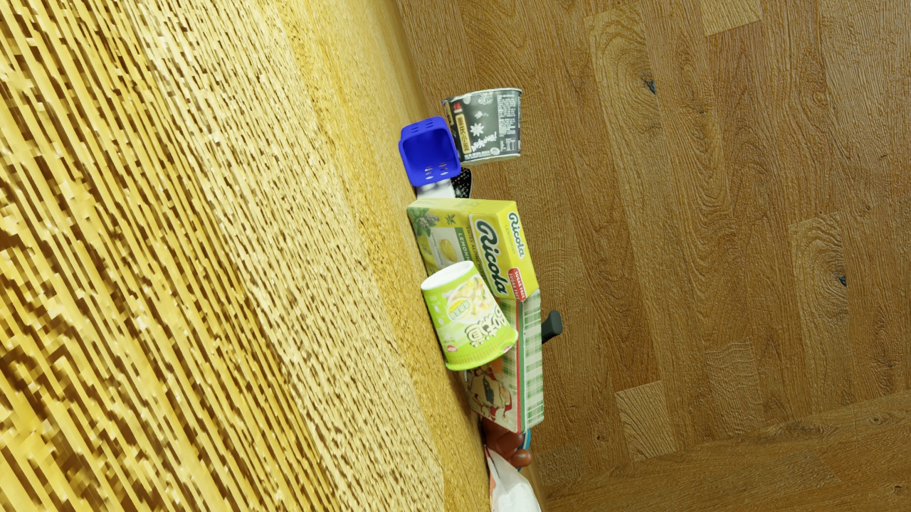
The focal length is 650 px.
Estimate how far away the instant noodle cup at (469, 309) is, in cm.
79.7
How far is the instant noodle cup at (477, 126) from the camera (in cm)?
110.2
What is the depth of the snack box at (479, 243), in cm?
83.4
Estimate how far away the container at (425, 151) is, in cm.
107.2
